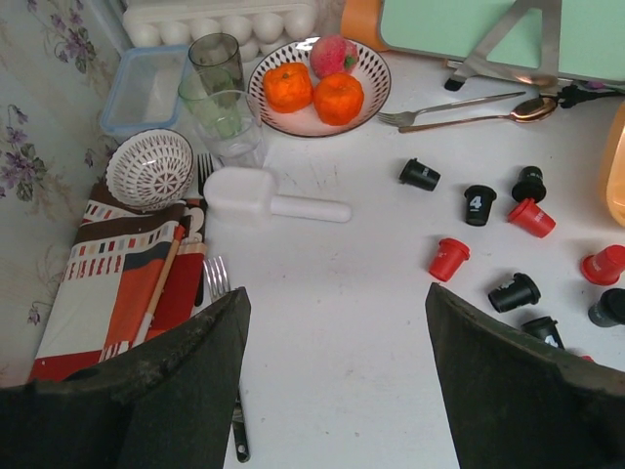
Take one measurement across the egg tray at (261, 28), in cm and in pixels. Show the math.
Real span ≈ 28.4 cm
Edge pixels: (126, 30), (313, 30)
Span in the image = 313 − 126 = 187 px
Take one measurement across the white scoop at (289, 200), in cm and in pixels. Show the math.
Real span ≈ 17.8 cm
Edge pixels: (204, 193), (348, 205)
Span in the image = √((348 − 204)² + (205 − 193)²) = 144 px
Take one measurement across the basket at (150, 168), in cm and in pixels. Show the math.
Real span ≈ 10.4 cm
Edge pixels: (106, 170), (191, 170)
Span in the image = 191 − 106 = 85 px
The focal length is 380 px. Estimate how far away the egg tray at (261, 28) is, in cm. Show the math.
Depth = focal length × real span ÷ span in the image = 380 × 28.4 ÷ 187 = 57.7 cm
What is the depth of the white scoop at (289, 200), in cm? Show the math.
Depth = focal length × real span ÷ span in the image = 380 × 17.8 ÷ 144 = 47.0 cm
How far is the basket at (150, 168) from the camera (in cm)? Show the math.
Depth = focal length × real span ÷ span in the image = 380 × 10.4 ÷ 85 = 46.5 cm
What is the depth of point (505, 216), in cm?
46.1
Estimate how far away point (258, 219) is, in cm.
47.2
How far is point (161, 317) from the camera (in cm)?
42.1
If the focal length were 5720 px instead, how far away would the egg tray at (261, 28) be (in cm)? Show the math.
Depth = focal length × real span ÷ span in the image = 5720 × 28.4 ÷ 187 = 868.7 cm
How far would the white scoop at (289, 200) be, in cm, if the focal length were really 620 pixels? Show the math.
Depth = focal length × real span ÷ span in the image = 620 × 17.8 ÷ 144 = 76.6 cm
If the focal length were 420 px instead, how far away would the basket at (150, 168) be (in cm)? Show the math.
Depth = focal length × real span ÷ span in the image = 420 × 10.4 ÷ 85 = 51.4 cm
